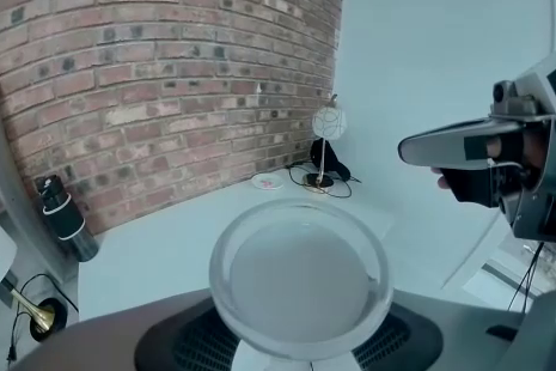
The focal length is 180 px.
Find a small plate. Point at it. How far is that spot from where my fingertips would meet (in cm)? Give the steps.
Where the fingertips would meet: pixel (302, 282), depth: about 11.0 cm
Small plate: pixel (263, 181), depth: about 80.4 cm
Forward = object depth - fingertip depth = 80.4 - 11.0 = 69.4 cm
Right of the fingertips: about -12.7 cm
Down from the fingertips: about -13.4 cm
Straight-line distance = sqrt(forward^2 + right^2 + down^2) = sqrt(69.4^2 + (-12.7)^2 + (-13.4)^2) = 71.8 cm
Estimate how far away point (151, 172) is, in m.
0.503
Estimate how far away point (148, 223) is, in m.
0.515
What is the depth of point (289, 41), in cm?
62.2
